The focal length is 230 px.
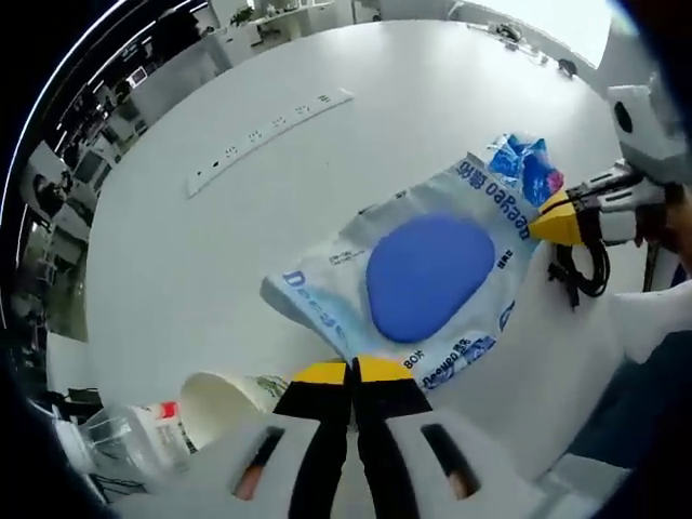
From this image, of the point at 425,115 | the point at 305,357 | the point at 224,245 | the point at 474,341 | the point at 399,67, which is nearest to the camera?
the point at 474,341

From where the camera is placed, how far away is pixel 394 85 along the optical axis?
12.01 inches

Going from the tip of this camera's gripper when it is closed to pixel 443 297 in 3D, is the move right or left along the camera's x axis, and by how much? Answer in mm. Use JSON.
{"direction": "right", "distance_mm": 63}

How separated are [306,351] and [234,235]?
0.147 metres

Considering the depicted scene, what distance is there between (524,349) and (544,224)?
11.2cm

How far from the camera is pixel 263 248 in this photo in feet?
0.706

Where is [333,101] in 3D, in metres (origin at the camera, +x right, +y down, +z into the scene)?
(-0.031, -0.247, 0.298)

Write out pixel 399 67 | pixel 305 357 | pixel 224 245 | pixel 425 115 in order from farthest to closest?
pixel 399 67
pixel 425 115
pixel 224 245
pixel 305 357

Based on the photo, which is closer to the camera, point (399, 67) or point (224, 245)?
point (224, 245)

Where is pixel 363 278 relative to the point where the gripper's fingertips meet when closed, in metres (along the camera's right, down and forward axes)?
(0.009, -0.037, 0.022)

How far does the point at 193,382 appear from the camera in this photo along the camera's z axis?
9.7 cm

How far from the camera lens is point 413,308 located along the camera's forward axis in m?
0.139

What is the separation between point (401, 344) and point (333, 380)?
2.51 inches

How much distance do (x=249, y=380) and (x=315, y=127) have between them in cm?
30.3

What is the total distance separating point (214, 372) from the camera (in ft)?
0.571

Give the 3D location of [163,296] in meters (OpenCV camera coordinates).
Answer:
(-0.239, 0.050, 0.211)

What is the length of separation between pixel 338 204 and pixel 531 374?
253 mm

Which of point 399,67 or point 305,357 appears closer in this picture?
point 305,357

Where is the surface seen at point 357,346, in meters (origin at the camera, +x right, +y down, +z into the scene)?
(0.002, 0.052, 0.126)

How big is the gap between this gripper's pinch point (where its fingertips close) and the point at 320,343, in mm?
61

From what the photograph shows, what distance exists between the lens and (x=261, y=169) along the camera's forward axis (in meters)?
0.258

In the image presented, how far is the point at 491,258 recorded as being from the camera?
6.03 inches

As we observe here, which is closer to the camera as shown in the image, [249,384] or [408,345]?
[249,384]

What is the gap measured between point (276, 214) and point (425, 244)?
6.09 inches

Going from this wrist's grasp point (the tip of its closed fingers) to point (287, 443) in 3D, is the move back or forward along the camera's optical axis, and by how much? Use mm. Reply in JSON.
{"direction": "back", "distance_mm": 78}

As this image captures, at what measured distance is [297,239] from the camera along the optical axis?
214 mm

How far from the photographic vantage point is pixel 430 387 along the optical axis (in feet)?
0.412
